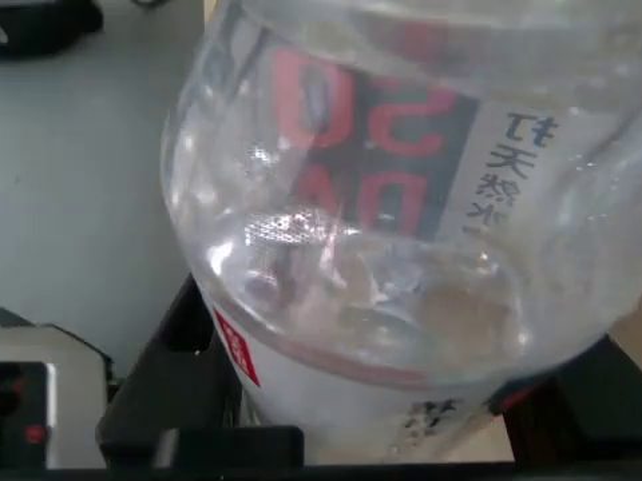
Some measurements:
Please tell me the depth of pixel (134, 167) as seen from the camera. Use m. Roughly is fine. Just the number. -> 1.5
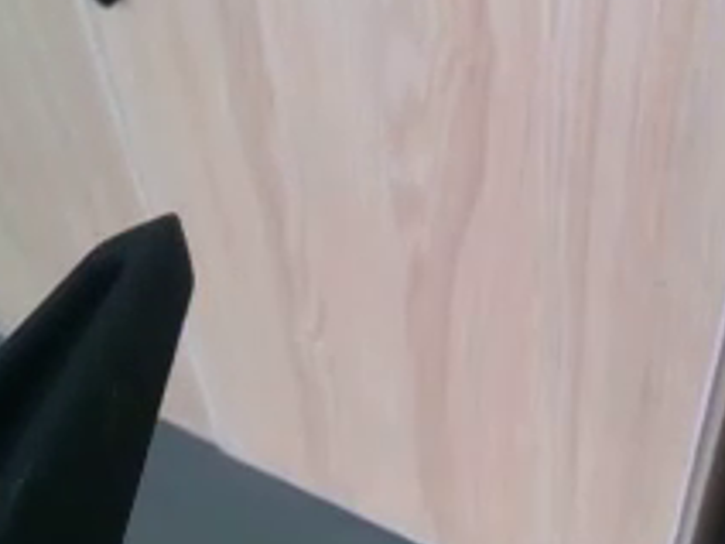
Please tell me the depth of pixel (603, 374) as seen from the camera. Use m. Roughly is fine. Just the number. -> 0.7
